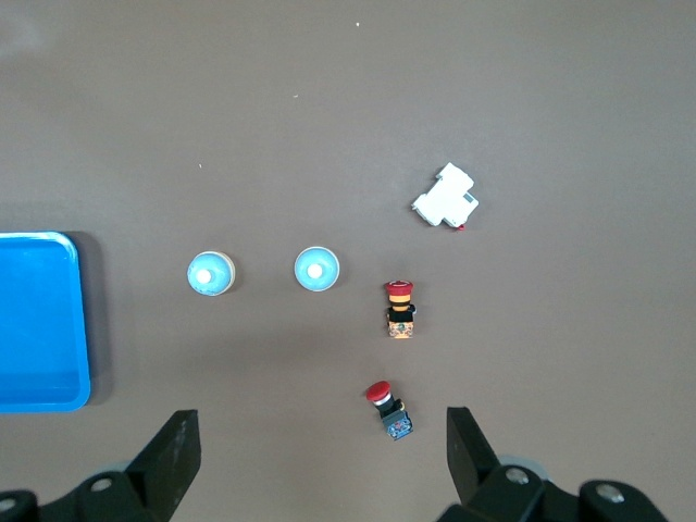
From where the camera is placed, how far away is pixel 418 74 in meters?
0.58

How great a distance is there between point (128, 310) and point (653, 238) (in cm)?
76.8

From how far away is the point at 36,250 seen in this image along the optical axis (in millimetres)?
614

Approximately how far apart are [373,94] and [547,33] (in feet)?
0.82

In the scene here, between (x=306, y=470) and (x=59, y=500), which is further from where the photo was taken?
(x=306, y=470)

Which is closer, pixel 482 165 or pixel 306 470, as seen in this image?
pixel 482 165

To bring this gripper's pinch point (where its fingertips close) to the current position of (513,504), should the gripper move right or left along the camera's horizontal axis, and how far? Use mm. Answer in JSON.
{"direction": "right", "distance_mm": 48}

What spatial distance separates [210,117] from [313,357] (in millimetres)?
375

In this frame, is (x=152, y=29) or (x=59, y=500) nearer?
(x=59, y=500)

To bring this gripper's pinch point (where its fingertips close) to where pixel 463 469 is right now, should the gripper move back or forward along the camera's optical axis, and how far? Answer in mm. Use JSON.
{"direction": "back", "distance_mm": 37}

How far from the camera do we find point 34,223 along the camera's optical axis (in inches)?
24.19

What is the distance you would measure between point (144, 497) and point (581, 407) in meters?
0.66

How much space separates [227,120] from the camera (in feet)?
1.94

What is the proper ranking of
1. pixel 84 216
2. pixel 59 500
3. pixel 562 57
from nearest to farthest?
1. pixel 59 500
2. pixel 562 57
3. pixel 84 216

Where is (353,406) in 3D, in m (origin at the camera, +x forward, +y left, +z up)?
(0.630, -0.005, -0.215)

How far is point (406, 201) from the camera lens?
0.60 m

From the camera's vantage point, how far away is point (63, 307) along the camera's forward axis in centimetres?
62.4

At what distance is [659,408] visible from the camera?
0.62 m

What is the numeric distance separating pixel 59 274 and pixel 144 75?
0.32 meters

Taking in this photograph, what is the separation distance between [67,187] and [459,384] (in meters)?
0.64

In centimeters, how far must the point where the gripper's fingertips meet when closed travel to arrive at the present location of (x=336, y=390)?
48.3

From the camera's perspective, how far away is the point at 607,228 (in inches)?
23.30

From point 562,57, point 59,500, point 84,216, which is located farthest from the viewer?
point 84,216

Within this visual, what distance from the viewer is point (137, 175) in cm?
60.3

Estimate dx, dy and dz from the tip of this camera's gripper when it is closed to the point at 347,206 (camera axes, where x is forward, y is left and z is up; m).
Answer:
(0.436, -0.007, 0.140)

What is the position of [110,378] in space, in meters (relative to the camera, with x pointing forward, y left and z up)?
(0.637, 0.366, -0.177)

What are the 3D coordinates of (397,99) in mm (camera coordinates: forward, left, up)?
(583, -65, 227)
